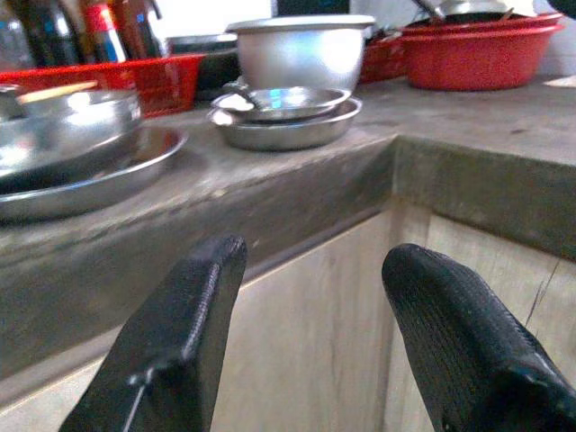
From where the picture was taken, the surface at column 166, row 107 is about 23.6 inches away.
The picture puts the surface at column 379, row 233 at a depth of 18.0 inches.
The surface at column 95, row 35 is farther from the camera than the surface at column 283, row 343 by 4.9 inches.
In camera coordinates, the surface at column 254, row 83 has a depth of 23.7 inches.
In this photo, of the surface at column 212, row 317 and the surface at column 279, row 137, the more distant one is the surface at column 279, row 137.
Going straight from the surface at column 166, row 107 to the surface at column 279, row 137 covers 13.1 inches.
